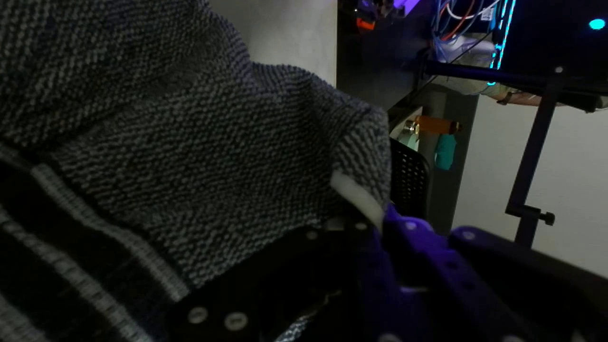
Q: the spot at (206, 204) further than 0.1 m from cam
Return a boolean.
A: true
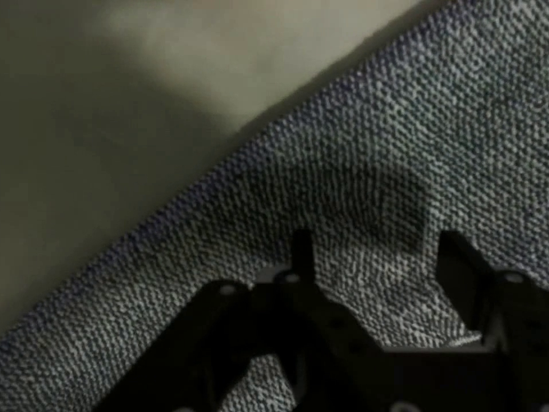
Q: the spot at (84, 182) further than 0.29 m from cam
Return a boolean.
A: false
